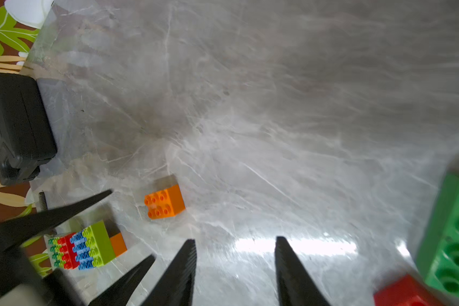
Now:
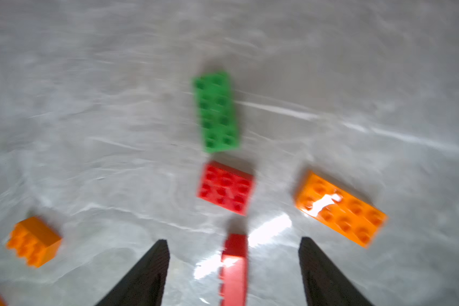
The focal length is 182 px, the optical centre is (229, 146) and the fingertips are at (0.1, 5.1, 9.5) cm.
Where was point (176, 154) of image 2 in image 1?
[350, 236]
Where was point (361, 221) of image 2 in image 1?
out of view
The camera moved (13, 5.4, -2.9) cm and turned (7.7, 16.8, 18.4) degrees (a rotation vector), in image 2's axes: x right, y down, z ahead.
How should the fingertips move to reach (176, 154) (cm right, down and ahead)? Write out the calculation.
In image 1: (350, 236)
Lens distortion: small
Corrected for the turn = (350, 236) rotated by (-7.7, -16.8, -18.4) degrees = (312, 219)
Shift in x = 312 - 176 = 136 px
Pixels from centre = 312 - 229 = 83 px
Depth = (focal length * move right - pixels from centre * move ahead) / shift = (182 * 13 - 83 * (-2.9)) / 136 = (2366 - (-240.7)) / 136 = 2606.7 / 136 = 19.2 cm
Right of the camera = (x - centre x) * depth / focal length = (176 - 229) * 19.2 / 182 = -5.6 cm
Down from the camera = (y - centre y) * depth / focal length = (154 - 146) * 19.2 / 182 = 0.8 cm
Offset = (right, down, depth) - fingertips = (-5.6, 0.8, 19.2) - (0.1, 5.1, 9.5) = (-5.7, -4.3, 9.7) cm
Would closing now pinch that exact spot? no
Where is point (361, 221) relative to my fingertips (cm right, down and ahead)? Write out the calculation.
In image 1: out of view, so can't triangulate
Estimated depth ≈ 14.9 cm
Right of the camera ≈ 10.9 cm
Down from the camera ≈ 5.7 cm
Offset = (right, down, depth) - fingertips = (10.9, 5.7, 14.9) - (0.1, 5.1, 9.5) = (10.8, 0.6, 5.4) cm
Would closing now pinch that exact spot? no
